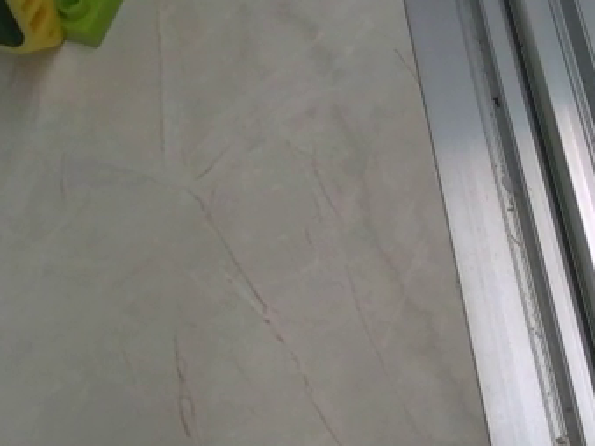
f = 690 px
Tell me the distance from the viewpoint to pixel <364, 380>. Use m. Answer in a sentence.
The depth of pixel <364, 380> is 0.211 metres.
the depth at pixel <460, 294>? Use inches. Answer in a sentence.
Pixel <460, 294> has a depth from the camera of 8.5 inches.
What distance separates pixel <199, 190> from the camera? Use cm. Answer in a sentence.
From the viewpoint of this photo, pixel <199, 190> is 24.7 centimetres away.
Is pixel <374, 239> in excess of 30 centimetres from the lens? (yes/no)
no
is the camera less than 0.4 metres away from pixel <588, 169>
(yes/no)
yes
